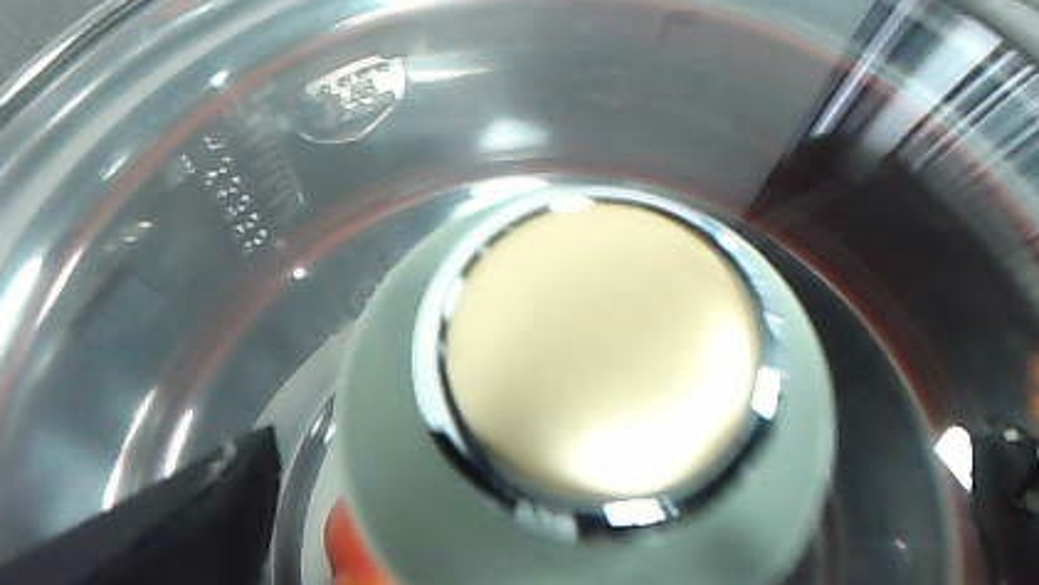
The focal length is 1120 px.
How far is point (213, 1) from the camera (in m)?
0.219
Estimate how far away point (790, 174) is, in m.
0.261
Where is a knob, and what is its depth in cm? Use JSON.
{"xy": [588, 425], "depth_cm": 13.8}
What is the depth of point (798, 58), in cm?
24.4
